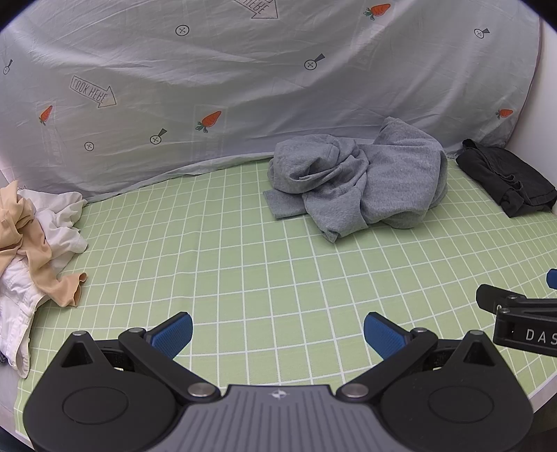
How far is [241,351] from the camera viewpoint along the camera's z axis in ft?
1.040

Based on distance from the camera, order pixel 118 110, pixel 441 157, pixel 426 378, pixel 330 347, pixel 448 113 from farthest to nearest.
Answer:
pixel 448 113
pixel 118 110
pixel 441 157
pixel 330 347
pixel 426 378

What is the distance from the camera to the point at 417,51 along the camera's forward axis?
0.415 meters

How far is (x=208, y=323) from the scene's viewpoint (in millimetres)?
347

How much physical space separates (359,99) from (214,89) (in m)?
0.350

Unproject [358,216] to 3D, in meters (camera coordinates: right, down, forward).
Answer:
(0.129, -0.060, 0.402)

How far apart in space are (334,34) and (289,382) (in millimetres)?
656

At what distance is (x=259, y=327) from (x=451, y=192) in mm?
524

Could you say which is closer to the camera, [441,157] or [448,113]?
[441,157]

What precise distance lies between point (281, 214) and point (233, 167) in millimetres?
234

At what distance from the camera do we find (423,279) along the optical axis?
1.185ft

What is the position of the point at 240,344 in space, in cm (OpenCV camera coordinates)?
(-4.9, 11.8, 32.3)

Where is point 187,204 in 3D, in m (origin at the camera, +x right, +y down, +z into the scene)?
(-0.192, -0.105, 0.528)

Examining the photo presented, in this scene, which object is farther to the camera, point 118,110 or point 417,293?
point 118,110

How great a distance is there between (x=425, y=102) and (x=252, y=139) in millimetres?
465

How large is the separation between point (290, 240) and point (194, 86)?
402 millimetres

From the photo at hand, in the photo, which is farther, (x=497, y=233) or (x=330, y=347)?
(x=497, y=233)

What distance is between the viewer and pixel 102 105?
0.425 metres

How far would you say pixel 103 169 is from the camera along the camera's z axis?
1.823ft

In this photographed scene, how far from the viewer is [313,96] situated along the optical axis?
0.533 meters

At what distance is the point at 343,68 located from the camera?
47.3 centimetres

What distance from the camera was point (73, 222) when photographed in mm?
505

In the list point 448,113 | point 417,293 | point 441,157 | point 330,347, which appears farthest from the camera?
point 448,113
